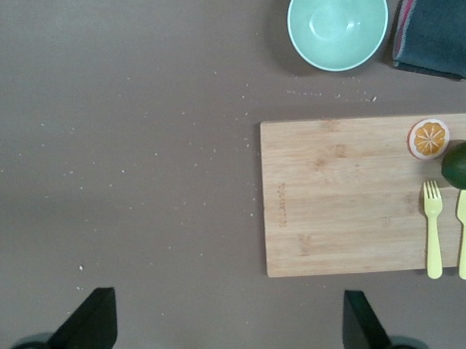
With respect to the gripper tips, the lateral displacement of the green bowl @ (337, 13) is 0.115 m right.
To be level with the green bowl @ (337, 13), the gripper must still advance 0.356 m.
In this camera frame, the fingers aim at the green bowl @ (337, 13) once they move up.
